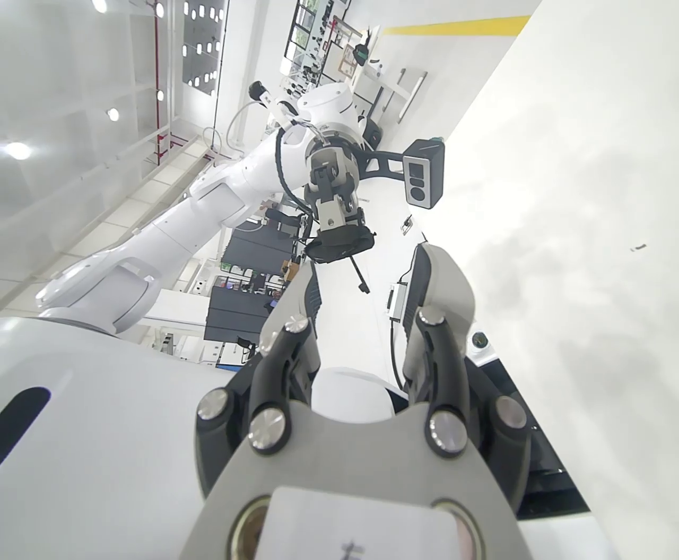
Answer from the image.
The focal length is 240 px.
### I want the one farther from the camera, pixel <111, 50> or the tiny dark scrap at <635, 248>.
pixel <111, 50>

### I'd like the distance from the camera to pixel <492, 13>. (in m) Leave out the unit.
1.65

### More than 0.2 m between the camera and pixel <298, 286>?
No

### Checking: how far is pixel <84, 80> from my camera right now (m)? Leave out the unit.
4.05

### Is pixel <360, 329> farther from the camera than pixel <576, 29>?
Yes

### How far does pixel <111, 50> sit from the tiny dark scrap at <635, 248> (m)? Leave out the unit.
7.53

